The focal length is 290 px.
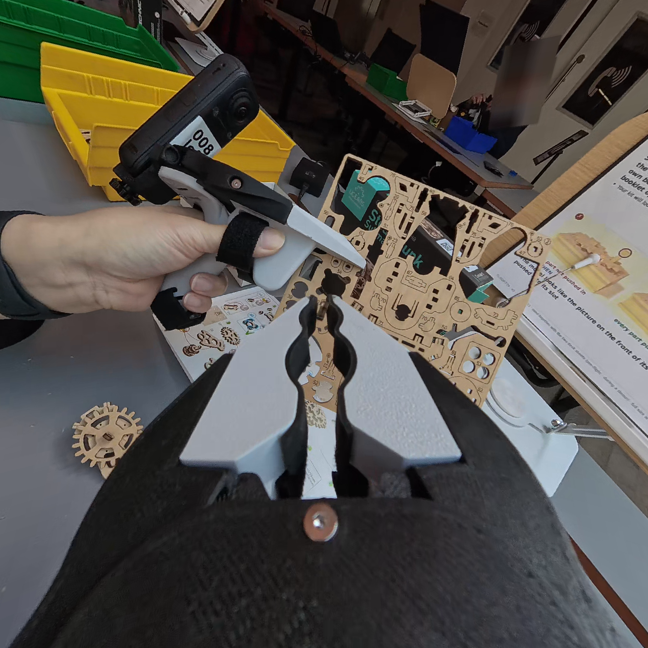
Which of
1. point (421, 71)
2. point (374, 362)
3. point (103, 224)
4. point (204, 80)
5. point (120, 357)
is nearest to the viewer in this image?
point (374, 362)

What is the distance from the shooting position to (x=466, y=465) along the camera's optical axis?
6.3 centimetres

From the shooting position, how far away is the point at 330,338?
0.211m

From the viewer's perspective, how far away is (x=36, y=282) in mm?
166

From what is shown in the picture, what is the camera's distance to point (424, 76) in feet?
5.591

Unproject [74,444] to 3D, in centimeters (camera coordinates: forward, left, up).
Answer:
(20.9, 17.9, -8.7)

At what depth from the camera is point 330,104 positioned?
3.656 metres

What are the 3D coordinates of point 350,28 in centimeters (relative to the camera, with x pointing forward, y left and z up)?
(440.3, -41.1, 456.7)

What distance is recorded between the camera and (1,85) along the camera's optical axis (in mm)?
440

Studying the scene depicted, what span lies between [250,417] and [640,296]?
0.373 metres

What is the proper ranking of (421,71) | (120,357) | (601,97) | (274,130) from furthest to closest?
(601,97), (421,71), (274,130), (120,357)

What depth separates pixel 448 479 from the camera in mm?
60

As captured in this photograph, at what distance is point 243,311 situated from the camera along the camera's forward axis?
35.4cm

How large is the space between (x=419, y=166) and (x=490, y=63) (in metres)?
3.488

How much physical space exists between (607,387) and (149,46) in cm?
95.9

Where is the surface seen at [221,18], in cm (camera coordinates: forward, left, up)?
(312.9, 111.9, 334.8)

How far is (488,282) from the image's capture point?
27.1cm

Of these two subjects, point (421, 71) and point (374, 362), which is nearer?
point (374, 362)

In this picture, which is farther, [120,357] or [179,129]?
[120,357]

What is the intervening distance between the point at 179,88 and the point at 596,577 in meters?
0.898

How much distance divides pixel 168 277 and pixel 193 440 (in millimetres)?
174

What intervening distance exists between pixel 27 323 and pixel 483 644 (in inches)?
14.00

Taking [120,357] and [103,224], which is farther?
[120,357]
